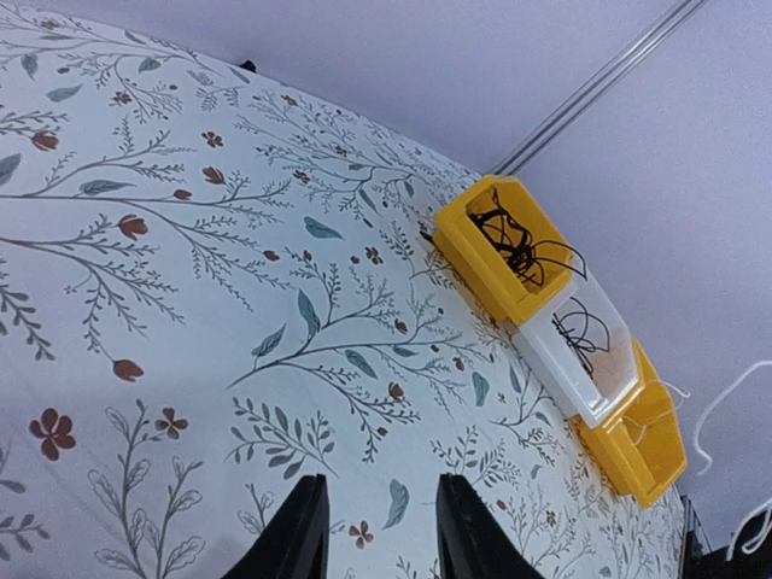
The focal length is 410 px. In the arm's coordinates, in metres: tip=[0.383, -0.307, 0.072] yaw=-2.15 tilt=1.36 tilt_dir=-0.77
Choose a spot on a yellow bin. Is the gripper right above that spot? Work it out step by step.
Yellow bin: pixel (513, 298)
Where the gripper would land: (259, 532)
Error right in the image ≈ 0.171 m
Error up in the image ≈ 0.208 m
Image right, in the arm's axes = (cos(yaw), sin(yaw)) = (cos(-2.15), sin(-2.15)) = (-0.547, -0.837)
Image up, in the arm's axes = (-sin(yaw), cos(yaw)) = (0.837, -0.547)
Move = error right × image right + error up × image up = 0.171 × (-0.547, -0.837) + 0.208 × (0.837, -0.547) = (0.081, -0.257) m
Target = tip + move = (0.383, -0.307) + (0.081, -0.257) = (0.464, -0.564) m
Distance to move = √(0.081² + (-0.257)²) = 0.269 m
Lined up (within 0.02 m)? 0.269 ≥ 0.02, so no
